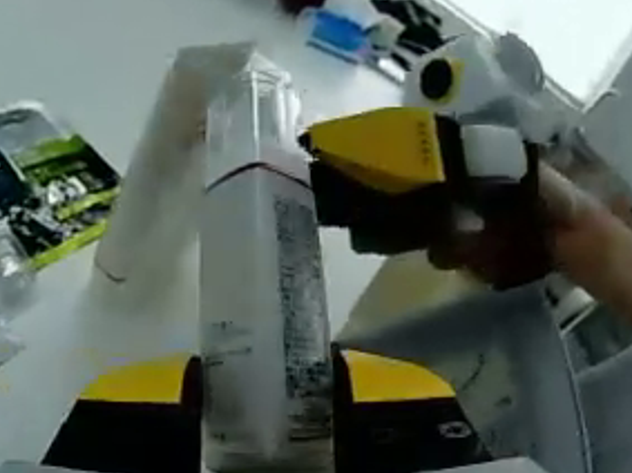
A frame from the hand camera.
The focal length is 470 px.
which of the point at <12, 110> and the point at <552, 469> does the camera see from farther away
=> The point at <12, 110>.
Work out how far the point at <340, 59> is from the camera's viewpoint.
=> 0.895 metres.
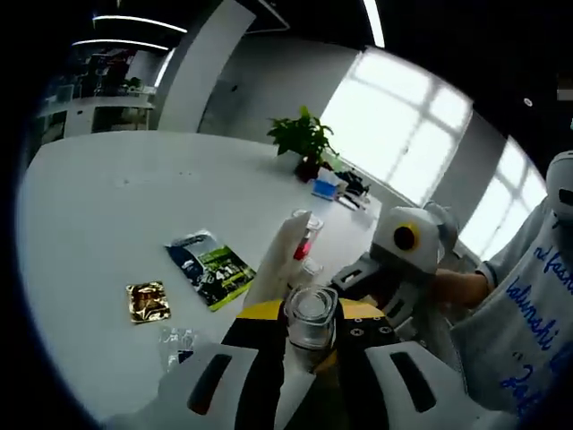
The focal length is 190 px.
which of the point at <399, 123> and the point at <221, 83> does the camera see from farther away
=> The point at <221, 83>.
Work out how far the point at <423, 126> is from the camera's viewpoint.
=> 1.824 metres.
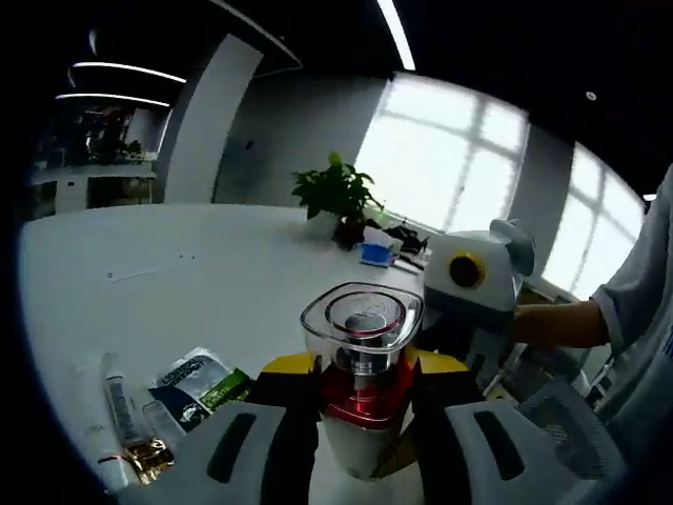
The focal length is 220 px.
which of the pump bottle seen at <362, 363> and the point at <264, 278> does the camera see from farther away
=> The point at <264, 278>.
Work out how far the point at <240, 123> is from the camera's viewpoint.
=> 2.528 metres.
